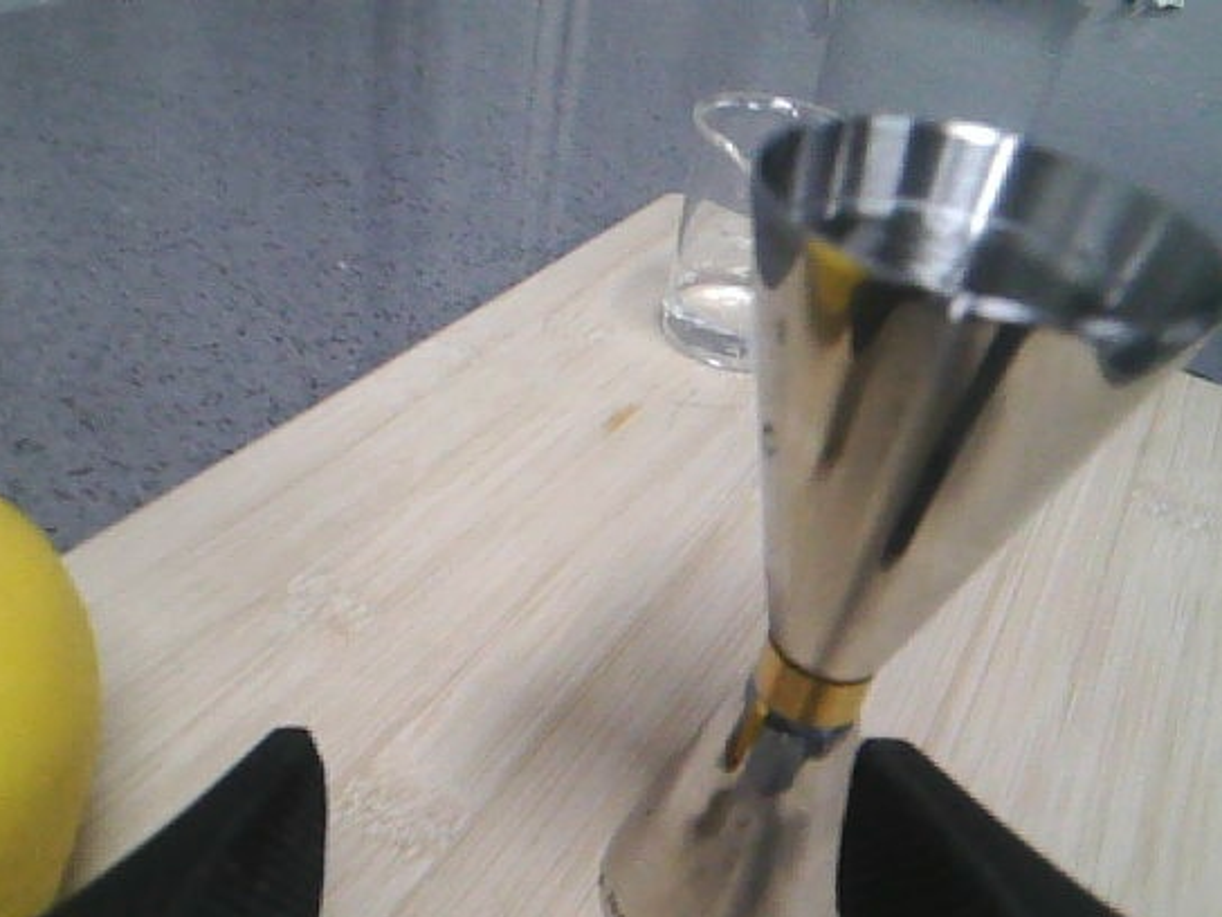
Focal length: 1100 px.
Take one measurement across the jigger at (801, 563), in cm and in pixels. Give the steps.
Actual span ~ 12.0 cm
Endpoints: (604, 903), (1042, 149)
Apparent span = sqrt((1042 - 604)**2 + (903 - 149)**2) = 872 px
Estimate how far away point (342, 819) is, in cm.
17.2
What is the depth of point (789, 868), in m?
0.15
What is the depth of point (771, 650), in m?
0.15
